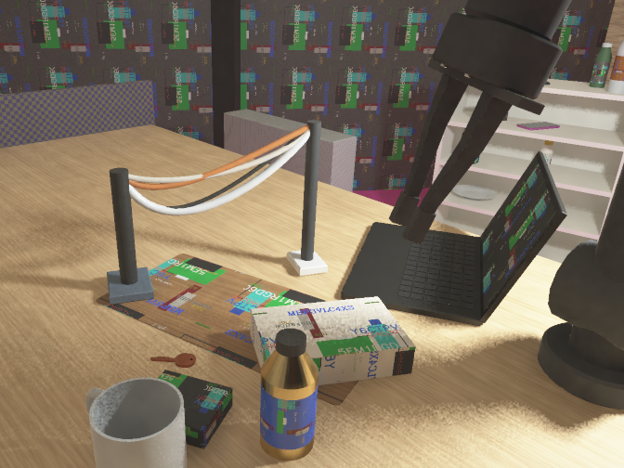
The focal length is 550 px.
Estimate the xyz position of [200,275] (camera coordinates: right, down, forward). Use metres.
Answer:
(-0.187, 0.069, 0.905)

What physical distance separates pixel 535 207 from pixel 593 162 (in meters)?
1.511

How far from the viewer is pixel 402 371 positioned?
69.7 cm

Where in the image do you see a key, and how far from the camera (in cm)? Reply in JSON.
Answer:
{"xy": [178, 360], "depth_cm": 69.2}

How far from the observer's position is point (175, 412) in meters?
0.541

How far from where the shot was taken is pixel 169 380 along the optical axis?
0.622 m

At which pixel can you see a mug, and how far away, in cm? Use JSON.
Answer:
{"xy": [137, 419], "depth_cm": 55.7}

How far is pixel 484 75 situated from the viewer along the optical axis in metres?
0.326

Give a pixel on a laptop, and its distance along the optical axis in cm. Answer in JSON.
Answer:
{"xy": [460, 260], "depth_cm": 98.4}

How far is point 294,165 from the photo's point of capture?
192.3 centimetres

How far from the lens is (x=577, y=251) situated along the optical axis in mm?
693

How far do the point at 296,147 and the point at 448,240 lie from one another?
378mm

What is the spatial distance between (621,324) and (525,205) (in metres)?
0.299

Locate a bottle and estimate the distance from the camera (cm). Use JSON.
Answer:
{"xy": [288, 397], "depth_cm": 52.8}

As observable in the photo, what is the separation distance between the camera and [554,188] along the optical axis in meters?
0.809

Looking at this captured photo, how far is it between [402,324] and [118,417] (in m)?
0.424

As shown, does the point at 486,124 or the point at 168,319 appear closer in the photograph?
the point at 486,124

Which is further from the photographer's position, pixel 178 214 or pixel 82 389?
pixel 178 214

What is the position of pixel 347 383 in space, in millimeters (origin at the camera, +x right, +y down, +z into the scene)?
(43, 183, 677)

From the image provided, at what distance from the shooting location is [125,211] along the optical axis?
78.6 centimetres

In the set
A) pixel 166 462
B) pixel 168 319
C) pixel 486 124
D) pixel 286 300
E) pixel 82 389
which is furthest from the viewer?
pixel 286 300
